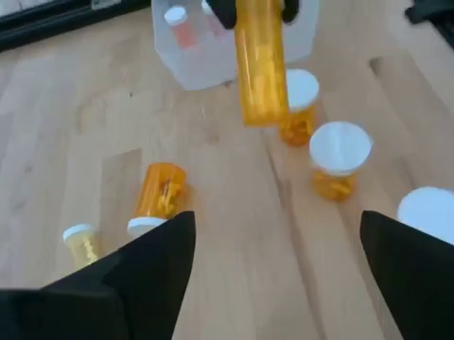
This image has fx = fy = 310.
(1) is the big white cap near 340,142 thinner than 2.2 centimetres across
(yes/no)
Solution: no
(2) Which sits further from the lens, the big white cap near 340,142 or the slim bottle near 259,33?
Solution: the big white cap
